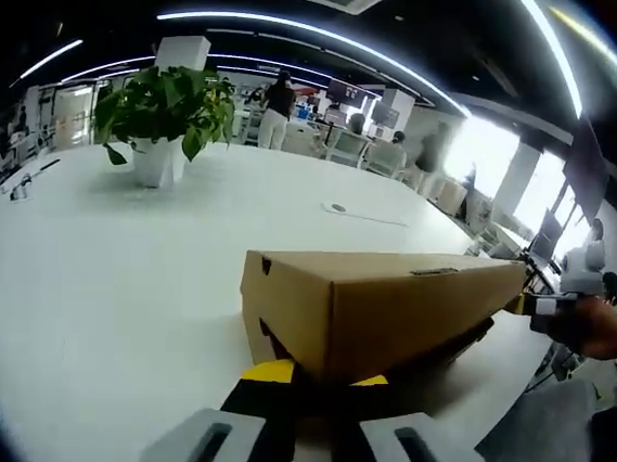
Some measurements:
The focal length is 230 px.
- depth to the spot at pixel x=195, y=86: 337 mm
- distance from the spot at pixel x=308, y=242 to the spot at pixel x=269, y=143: 2529 mm
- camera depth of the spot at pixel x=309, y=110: 5086 mm
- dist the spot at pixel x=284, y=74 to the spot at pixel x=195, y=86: 2623 mm
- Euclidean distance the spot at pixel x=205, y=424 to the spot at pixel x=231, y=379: 162 mm
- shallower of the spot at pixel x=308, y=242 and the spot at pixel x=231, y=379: the spot at pixel x=231, y=379
